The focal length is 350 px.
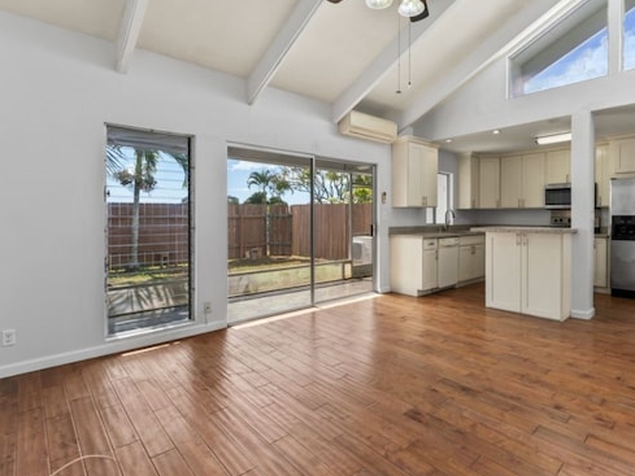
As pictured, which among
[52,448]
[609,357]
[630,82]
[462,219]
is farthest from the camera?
[462,219]

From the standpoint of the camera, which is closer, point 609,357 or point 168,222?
point 609,357

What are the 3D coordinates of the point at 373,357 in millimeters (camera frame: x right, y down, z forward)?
(499, 1027, 3057)

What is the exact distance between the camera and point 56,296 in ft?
10.4

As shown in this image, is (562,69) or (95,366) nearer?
(95,366)

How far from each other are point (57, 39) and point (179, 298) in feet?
8.36

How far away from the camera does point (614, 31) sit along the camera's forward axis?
11.8 ft

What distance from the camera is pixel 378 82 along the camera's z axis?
4236 mm

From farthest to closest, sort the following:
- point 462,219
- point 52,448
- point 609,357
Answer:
point 462,219 > point 609,357 > point 52,448

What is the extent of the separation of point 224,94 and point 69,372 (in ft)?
9.66

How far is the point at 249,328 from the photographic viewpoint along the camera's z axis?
4016 millimetres

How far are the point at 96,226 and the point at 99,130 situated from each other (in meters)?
0.85

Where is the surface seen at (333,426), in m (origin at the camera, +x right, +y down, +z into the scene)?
(0.10, 1.09, 2.09)

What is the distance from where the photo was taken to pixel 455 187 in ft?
22.3

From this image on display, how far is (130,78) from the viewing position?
3.39 m

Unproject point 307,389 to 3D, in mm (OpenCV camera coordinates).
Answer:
(-57, 1061, 2542)

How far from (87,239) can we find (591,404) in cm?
405

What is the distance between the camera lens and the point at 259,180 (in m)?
4.45

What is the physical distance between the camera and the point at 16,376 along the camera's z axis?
3001 mm

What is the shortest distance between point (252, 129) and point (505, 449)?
3.75 metres

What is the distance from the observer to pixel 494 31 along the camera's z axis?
4.16 meters

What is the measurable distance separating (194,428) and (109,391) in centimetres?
92

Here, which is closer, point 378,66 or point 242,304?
point 378,66
